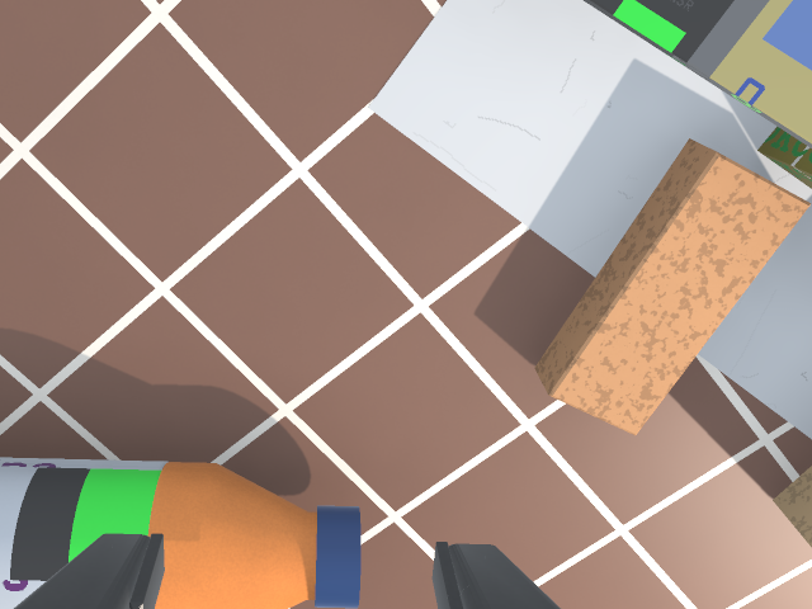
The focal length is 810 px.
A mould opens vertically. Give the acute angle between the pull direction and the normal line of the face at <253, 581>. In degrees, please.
31
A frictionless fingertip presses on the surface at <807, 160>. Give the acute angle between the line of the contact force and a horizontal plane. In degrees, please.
0
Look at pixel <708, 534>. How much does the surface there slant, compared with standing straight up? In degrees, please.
90
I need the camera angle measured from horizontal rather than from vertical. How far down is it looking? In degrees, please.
66
